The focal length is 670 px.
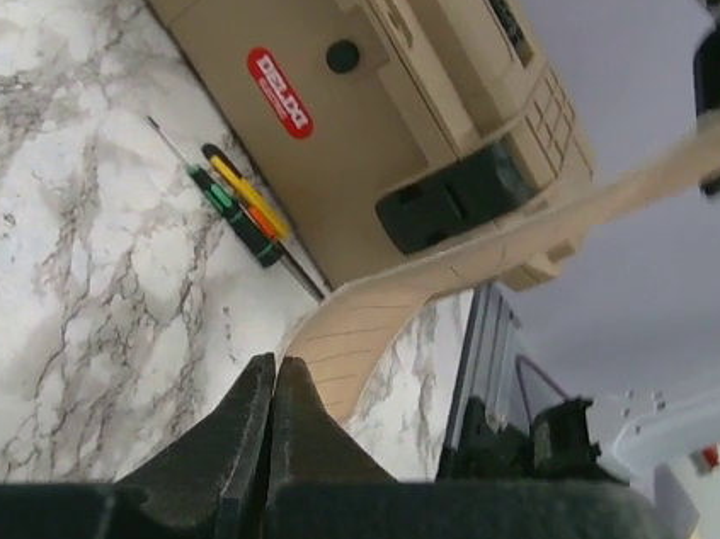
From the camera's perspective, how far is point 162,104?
0.512m

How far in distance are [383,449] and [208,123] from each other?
1.043 ft

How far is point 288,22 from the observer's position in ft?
1.631

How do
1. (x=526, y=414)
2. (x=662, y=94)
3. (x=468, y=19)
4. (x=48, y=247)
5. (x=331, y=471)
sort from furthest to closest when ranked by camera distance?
(x=526, y=414) → (x=662, y=94) → (x=468, y=19) → (x=48, y=247) → (x=331, y=471)

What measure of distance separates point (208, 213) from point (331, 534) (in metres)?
0.494

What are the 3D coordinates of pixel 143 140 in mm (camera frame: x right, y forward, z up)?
(-158, 480, 95)

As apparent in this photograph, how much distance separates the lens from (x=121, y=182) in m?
0.446

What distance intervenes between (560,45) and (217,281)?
458mm

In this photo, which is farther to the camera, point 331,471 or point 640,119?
point 640,119

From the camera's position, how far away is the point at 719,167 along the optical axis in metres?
0.202

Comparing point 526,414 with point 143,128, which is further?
point 526,414

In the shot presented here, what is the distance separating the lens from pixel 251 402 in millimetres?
111

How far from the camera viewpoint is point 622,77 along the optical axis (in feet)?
2.349

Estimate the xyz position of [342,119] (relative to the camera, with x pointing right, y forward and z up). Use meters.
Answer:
(-0.014, 0.516, 0.115)

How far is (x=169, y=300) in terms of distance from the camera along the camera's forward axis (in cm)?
44.3

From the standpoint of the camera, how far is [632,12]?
681 millimetres

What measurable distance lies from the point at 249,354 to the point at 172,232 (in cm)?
10.6

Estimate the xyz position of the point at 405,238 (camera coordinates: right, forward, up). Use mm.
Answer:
(34, 518, 23)

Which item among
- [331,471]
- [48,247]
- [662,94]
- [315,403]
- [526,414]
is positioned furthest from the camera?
[526,414]

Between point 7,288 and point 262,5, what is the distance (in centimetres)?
28.2

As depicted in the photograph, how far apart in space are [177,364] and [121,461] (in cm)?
7.9

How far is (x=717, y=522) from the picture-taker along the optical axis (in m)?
2.627

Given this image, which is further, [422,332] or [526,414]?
[526,414]
